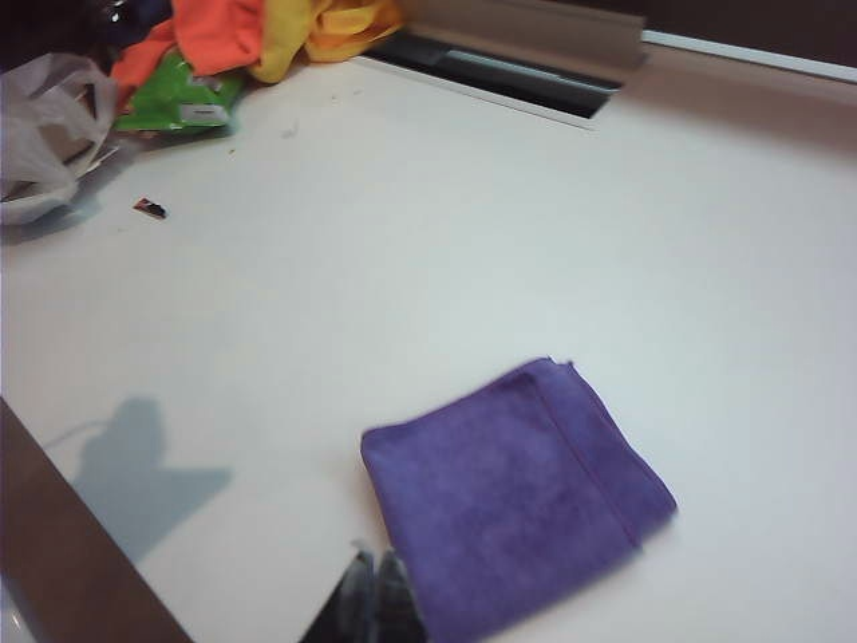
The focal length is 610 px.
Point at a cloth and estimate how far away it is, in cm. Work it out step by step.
Pixel: (517, 489)
Endpoints: (395, 547), (630, 447)
Apparent span = √((630 − 395)² + (547 − 447)²) = 255 px
Physical span ≈ 15.9 cm
Distance from the camera = focal length × physical span / apparent span = 610 × 15.9 / 255 = 38.0 cm
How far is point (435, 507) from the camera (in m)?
0.390
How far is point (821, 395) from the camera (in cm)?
39.8
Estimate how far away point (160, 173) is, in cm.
74.3
